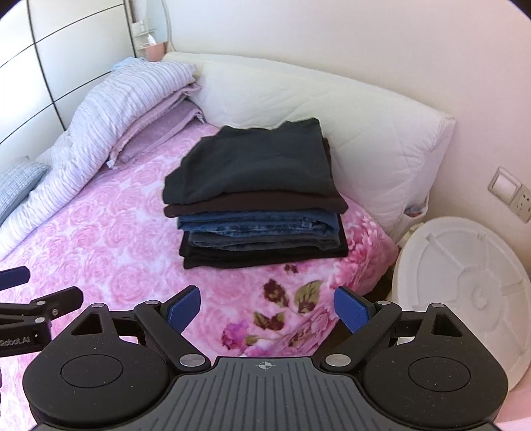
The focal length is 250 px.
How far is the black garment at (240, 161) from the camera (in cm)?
50.9
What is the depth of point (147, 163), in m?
0.869
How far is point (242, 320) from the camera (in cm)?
46.4
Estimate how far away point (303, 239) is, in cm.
49.5
